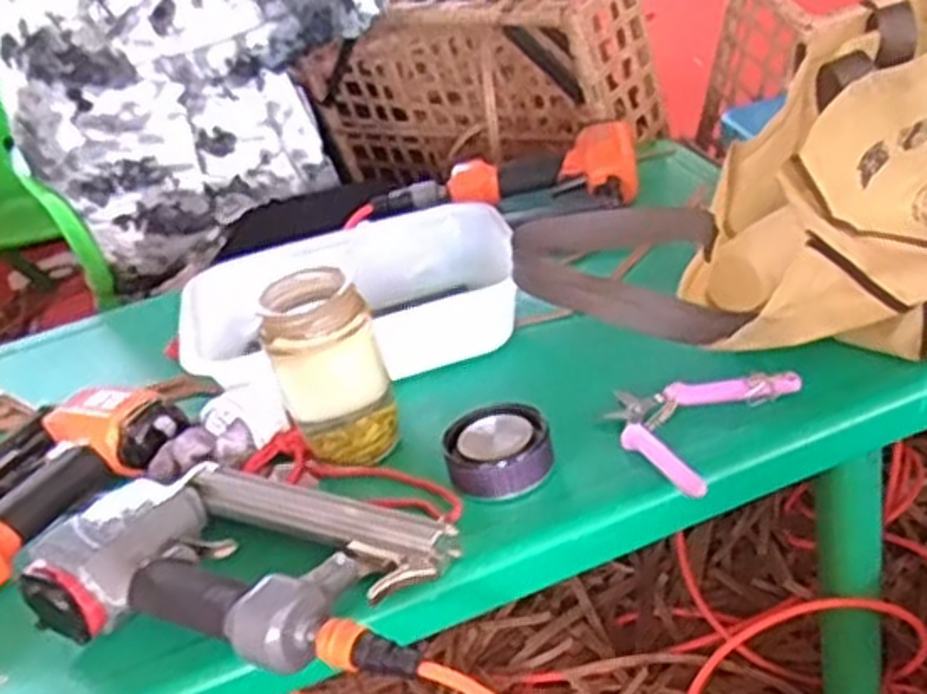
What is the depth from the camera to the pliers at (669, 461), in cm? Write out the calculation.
Opposite edges: (615, 394), (797, 393)
True size across the view ≈ 12.8 cm
Size in the image = √((797 - 615)² + (394 - 393)²) = 182 px
Focal length ≈ 1070 px
Distance from the camera = focal length × true size / size in the image = 1070 × 12.8 / 182 = 75.3 cm
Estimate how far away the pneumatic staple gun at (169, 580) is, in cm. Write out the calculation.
Opposite edges: (64, 519), (437, 578)
True size across the view ≈ 23.3 cm
Size in the image = √((437 - 64)² + (578 - 519)²) = 378 px
Distance from the camera = focal length × true size / size in the image = 1070 × 23.3 / 378 = 66.0 cm
